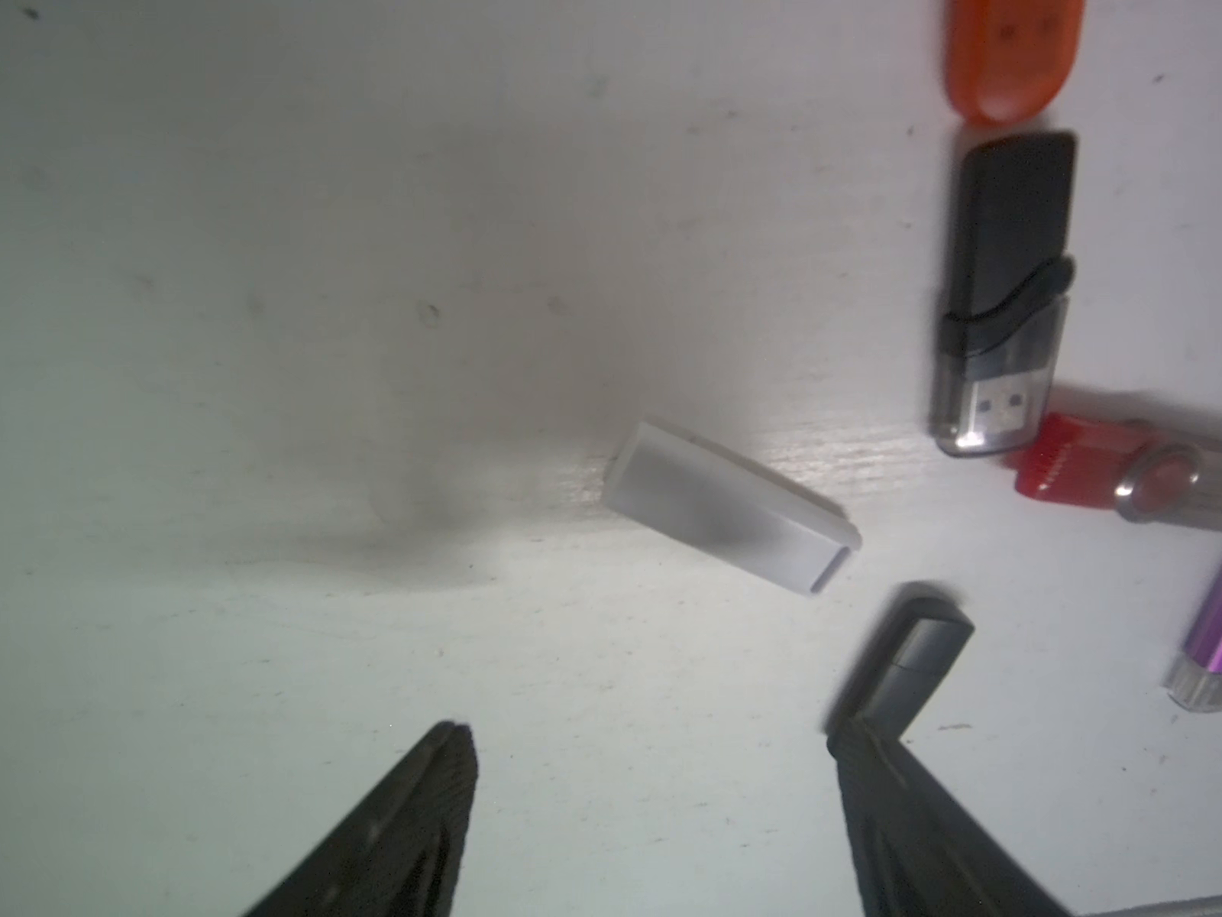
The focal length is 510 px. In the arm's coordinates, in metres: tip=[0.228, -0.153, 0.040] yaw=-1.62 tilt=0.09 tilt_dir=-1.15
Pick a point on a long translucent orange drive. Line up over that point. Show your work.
Long translucent orange drive: at (1013, 40)
Going straight down, the gripper lands at: (654, 613)
Error right in the image: about 0.054 m
Error up in the image: about 0.106 m
Image right, in the arm's axes = (cos(yaw), sin(yaw)) = (cos(-1.62), sin(-1.62)) = (-0.049, -0.999)
Image up, in the arm's axes = (-sin(yaw), cos(yaw)) = (0.999, -0.049)
Move = error right * image right + error up * image up = 0.054 * (-0.049, -0.999) + 0.106 * (0.999, -0.049) = (0.103, -0.059) m
Goal = tip + move = (0.228, -0.153) + (0.103, -0.059) = (0.331, -0.212) m
Length of the move = sqrt(0.103^2 + (-0.059)^2) = 0.119 m
Lined up already (within 0.02 m)? 0.119 >= 0.02, so no
